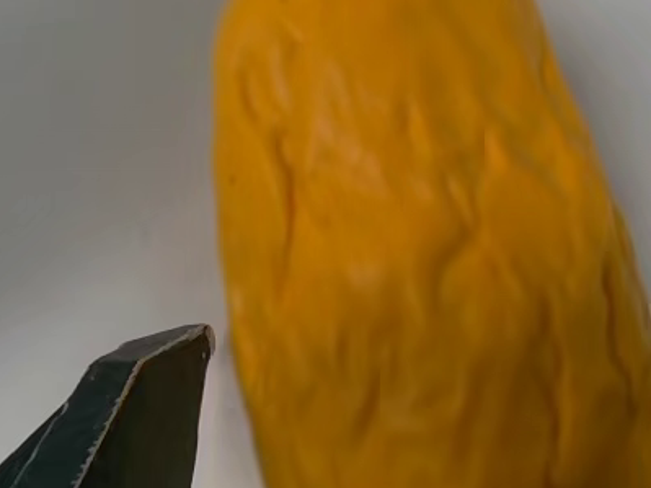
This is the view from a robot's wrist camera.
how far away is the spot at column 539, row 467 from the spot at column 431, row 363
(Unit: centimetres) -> 1.5
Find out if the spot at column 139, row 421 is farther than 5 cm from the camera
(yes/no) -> Yes.
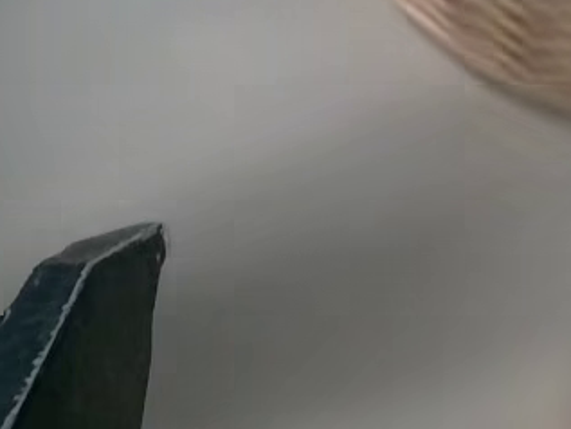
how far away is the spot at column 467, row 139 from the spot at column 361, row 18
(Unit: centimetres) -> 6.8
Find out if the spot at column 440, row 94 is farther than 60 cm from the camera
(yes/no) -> No.
